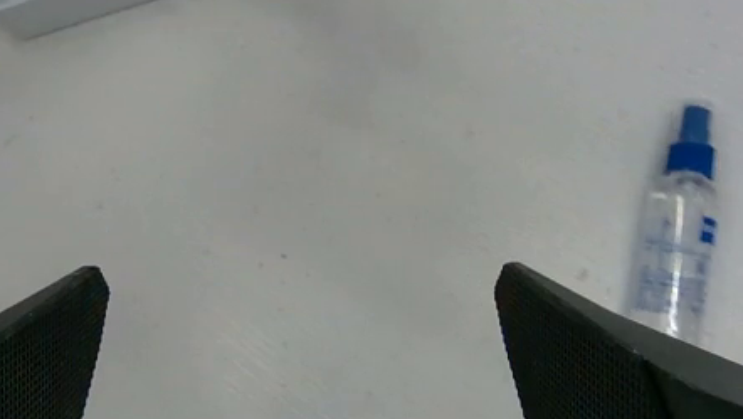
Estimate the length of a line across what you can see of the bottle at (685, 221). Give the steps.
Physical size ≈ 3.9 cm
Opposite edges: (639, 214), (716, 227)
Size in pixels = √((716 - 639)² + (227 - 214)²) = 78 px
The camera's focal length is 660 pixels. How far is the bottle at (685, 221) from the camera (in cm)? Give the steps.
Distance from the camera = focal length × physical size / size in pixels = 660 × 3.9 / 78 = 33.0 cm
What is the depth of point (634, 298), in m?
0.348
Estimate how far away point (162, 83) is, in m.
0.456
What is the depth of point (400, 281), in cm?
38.4
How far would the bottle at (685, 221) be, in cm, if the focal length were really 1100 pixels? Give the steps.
Distance from the camera = focal length × physical size / size in pixels = 1100 × 3.9 / 78 = 55.0 cm
